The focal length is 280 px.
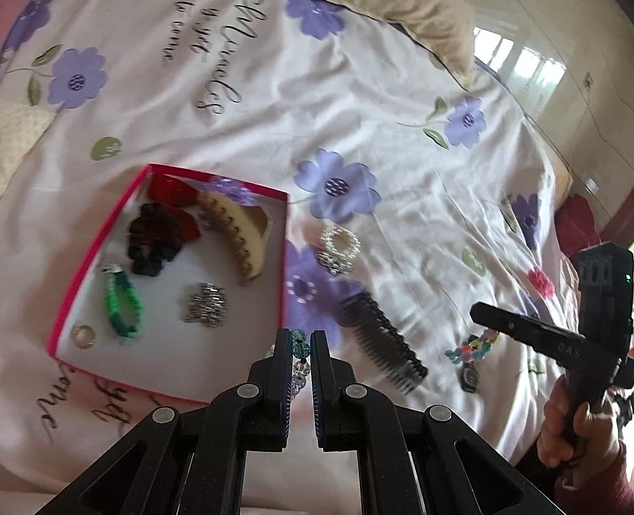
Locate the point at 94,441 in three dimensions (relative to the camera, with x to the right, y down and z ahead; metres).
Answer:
(-0.156, 0.130, 0.113)

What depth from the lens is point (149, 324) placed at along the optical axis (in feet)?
0.727

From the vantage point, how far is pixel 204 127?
1.326 ft

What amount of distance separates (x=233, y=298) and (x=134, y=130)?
340 mm

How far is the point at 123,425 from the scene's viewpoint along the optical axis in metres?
0.135

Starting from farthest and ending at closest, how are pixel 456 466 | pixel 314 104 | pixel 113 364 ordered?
pixel 314 104
pixel 113 364
pixel 456 466

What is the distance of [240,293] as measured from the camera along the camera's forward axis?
0.283 metres

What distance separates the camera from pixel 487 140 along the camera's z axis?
67.2 cm

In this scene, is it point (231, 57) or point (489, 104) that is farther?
point (489, 104)

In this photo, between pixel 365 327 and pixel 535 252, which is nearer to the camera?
pixel 365 327

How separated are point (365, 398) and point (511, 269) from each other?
0.622 metres

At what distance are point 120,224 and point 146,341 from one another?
0.500ft

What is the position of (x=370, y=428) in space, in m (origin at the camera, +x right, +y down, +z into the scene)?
(0.015, 0.045, 0.062)

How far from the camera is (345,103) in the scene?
51.0 centimetres

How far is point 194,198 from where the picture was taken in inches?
13.34

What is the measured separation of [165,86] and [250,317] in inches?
16.77

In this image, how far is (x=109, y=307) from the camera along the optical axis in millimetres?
203
